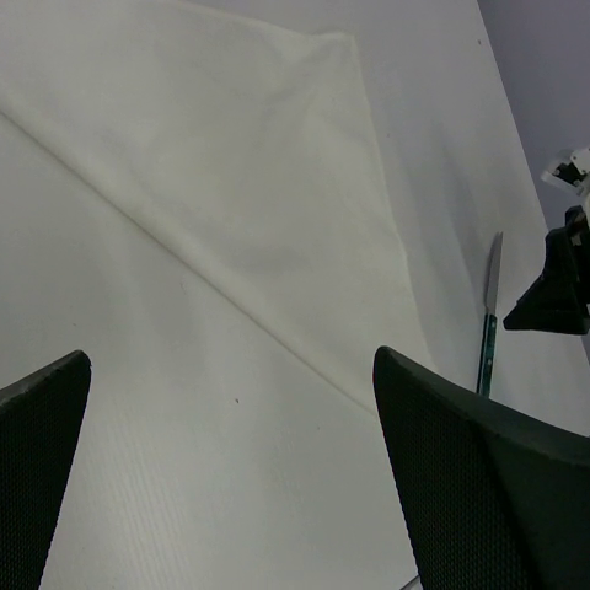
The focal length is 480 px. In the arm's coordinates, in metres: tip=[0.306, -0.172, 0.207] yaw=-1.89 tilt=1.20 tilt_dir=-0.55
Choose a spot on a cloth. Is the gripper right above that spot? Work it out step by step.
Cloth: pixel (218, 125)
Spot straight below the gripper: (80, 393)
Gap right in the picture ≈ 0.097 m
Gap up in the picture ≈ 0.226 m
Picture right, in the arm's axes = (cos(yaw), sin(yaw)) = (cos(-1.89), sin(-1.89)) = (-0.314, -0.949)
Picture up, in the arm's axes = (-sin(yaw), cos(yaw)) = (0.949, -0.314)
Move = gap right · picture right + gap up · picture up = 0.097 · (-0.314, -0.949) + 0.226 · (0.949, -0.314) = (0.184, -0.163) m
New position = tip + move = (0.306, -0.172) + (0.184, -0.163) = (0.490, -0.335) m
Distance to move = √(0.184² + (-0.163)²) = 0.246 m
Lined up (within 0.02 m)? 0.246 ≥ 0.02, so no
